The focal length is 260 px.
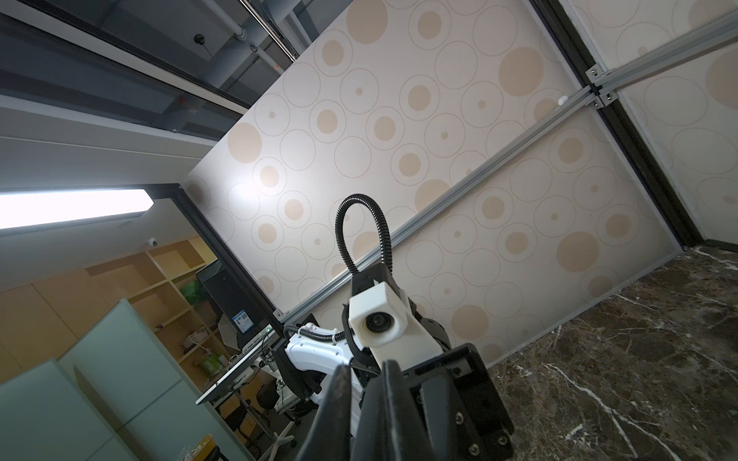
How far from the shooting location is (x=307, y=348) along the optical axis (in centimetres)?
42.1

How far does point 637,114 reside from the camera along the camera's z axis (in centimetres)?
58.6

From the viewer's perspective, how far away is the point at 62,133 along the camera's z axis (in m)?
1.621

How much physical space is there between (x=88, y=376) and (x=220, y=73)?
2.680 meters

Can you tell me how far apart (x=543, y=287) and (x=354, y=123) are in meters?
0.671

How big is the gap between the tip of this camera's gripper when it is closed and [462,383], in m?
0.134

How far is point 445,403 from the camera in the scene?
0.534 ft

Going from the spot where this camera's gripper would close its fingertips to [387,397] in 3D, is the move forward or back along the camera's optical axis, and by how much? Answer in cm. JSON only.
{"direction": "back", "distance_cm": 1.8}

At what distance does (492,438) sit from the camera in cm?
17.7

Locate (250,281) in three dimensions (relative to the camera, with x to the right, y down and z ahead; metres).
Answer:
(-0.363, 0.152, 0.792)

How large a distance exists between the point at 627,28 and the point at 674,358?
1.916ft

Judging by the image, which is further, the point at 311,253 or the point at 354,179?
the point at 311,253

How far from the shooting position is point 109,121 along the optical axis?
1.799 meters

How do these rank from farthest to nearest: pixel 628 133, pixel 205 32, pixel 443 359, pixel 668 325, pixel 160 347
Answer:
pixel 205 32
pixel 160 347
pixel 628 133
pixel 668 325
pixel 443 359

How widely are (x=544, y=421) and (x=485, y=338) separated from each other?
25.0 cm

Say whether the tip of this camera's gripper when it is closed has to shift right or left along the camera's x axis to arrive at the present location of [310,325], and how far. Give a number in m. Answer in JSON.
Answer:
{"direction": "left", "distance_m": 0.102}

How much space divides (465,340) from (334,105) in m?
0.731

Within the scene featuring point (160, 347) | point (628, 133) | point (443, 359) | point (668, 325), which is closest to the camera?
point (443, 359)

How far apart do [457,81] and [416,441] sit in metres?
0.752

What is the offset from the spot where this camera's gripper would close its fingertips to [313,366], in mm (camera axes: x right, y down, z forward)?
(-88, 156, 319)

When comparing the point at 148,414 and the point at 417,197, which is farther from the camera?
the point at 148,414

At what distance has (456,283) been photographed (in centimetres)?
73.9

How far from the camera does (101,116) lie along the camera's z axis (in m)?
1.866

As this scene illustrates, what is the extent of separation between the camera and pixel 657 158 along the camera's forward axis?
60.3 cm

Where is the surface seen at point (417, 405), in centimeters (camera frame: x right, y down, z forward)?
(3.5, 11.9, 18.5)

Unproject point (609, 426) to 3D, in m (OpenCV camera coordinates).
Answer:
(0.409, 0.316, 0.439)

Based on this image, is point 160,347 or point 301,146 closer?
point 301,146
